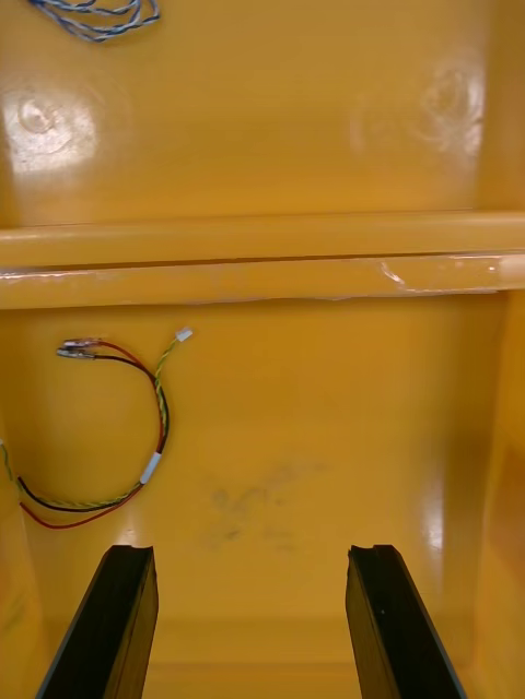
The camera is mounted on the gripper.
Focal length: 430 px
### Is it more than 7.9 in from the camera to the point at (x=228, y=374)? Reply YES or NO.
YES

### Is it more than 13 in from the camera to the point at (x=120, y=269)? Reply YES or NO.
NO

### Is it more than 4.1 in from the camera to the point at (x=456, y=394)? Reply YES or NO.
YES

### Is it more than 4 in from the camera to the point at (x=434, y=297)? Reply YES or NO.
YES

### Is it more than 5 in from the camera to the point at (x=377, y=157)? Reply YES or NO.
YES

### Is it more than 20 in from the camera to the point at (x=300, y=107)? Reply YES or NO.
NO

